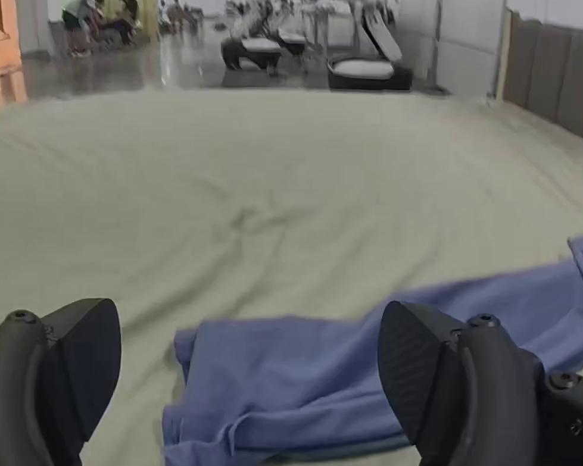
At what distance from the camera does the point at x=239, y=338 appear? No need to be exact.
around 283 mm
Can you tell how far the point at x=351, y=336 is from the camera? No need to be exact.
around 298 mm
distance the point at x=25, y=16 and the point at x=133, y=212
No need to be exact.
around 7766 mm
